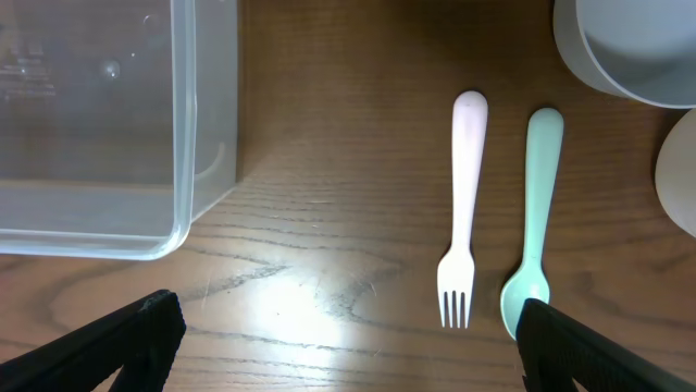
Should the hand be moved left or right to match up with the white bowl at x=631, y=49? It's right for the white bowl.
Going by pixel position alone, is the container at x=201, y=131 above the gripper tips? Yes.
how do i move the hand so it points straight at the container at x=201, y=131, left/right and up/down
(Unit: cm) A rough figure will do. Move 10 centimeters to the left and 1 centimeter up.
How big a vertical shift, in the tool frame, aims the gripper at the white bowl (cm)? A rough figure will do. I'd say 6 centimeters up.
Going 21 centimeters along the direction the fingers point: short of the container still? No.
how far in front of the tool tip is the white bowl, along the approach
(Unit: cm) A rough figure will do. Estimated 17 centimeters.
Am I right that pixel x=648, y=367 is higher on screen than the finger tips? No.
